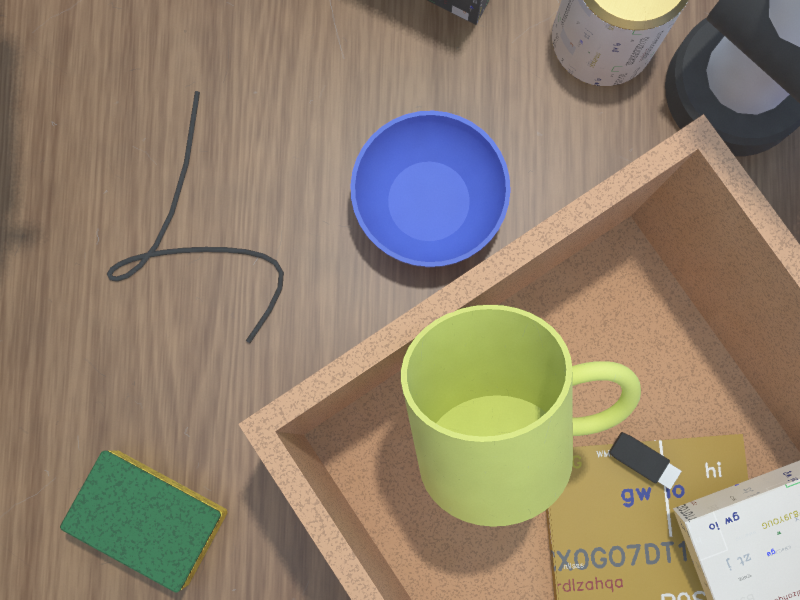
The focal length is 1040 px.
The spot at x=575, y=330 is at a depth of 719 millimeters.
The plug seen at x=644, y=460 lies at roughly 682 millimeters from the camera.
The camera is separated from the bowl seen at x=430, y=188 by 732 millimeters.
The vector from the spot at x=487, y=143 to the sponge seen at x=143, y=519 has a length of 334 millimeters.
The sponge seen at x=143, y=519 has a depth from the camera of 672 millimeters.
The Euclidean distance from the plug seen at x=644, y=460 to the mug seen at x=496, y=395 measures 136 millimeters.
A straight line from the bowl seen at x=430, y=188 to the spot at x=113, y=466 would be 284 millimeters long.
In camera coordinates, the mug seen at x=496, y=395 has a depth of 608 millimeters.
